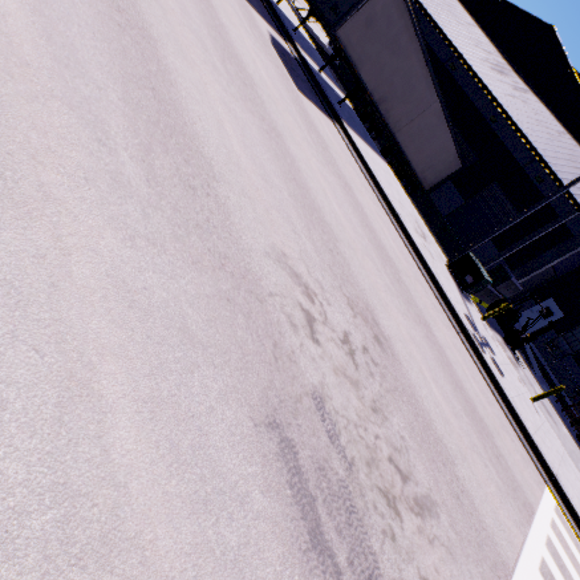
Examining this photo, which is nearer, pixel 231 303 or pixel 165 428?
pixel 165 428

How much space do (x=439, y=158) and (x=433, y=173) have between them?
4.09 ft

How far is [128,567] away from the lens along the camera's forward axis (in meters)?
2.32

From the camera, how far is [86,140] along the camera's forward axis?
4541 millimetres

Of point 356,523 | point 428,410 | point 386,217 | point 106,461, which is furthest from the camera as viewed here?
point 386,217

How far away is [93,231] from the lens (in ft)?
12.5

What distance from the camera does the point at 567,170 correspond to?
22.0 metres

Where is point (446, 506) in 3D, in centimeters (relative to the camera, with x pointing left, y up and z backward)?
(-236, -328, -619)

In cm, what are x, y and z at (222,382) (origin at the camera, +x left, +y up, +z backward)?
(65, -90, -394)

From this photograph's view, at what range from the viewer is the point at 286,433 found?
167 inches

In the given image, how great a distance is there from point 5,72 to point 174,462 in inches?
157

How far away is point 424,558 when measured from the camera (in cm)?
488

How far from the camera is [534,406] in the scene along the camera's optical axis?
16578 millimetres

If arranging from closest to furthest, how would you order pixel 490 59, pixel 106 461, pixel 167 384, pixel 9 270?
pixel 106 461
pixel 9 270
pixel 167 384
pixel 490 59

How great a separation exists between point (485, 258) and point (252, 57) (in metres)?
20.2

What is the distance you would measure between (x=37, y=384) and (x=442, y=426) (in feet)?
24.2

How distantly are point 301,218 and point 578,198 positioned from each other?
57.7ft

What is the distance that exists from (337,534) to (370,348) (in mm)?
3877

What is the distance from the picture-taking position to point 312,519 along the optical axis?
149 inches

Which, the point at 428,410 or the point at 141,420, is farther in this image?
the point at 428,410

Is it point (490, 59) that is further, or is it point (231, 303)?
point (490, 59)

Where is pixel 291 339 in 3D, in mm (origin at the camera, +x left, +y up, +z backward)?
(-6, -657, -5458)

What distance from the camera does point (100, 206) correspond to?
4.08m
